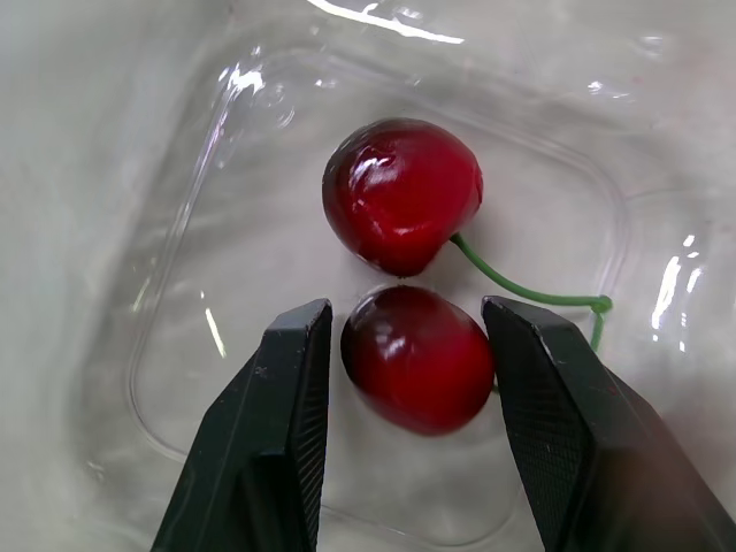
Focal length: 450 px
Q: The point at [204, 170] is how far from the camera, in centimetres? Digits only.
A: 11
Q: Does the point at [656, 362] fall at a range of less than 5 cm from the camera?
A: nope
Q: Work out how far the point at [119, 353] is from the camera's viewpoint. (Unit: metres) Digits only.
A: 0.10
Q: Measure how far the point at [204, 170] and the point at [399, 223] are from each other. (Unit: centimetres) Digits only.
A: 5
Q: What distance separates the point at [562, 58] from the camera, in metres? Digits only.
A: 0.10
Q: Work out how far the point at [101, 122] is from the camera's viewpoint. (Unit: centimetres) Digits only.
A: 11
